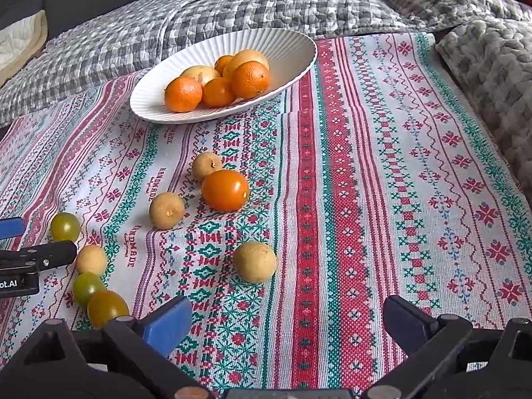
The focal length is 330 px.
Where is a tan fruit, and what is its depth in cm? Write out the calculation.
Location: (255, 262)
Edge pixels: (232, 262), (277, 262)
Apparent size = 277 - 232 = 45 px
Actual size ≈ 2.7 cm
Distance = focal length * actual size / apparent size = 330 * 2.7 / 45 = 19.8 cm
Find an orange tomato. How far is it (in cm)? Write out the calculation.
Location: (225, 190)
Edge pixels: (223, 169), (227, 212)
Apparent size = sqrt((227 - 223)^2 + (212 - 169)^2) = 43 px
Actual size ≈ 3.2 cm
Distance = focal length * actual size / apparent size = 330 * 3.2 / 43 = 24.6 cm
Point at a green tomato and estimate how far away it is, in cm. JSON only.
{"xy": [65, 226], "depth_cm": 23.3}
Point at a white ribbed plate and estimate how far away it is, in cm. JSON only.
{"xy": [290, 44], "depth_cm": 34.0}
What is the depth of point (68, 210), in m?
0.263
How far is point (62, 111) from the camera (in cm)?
43.6
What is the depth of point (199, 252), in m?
0.222
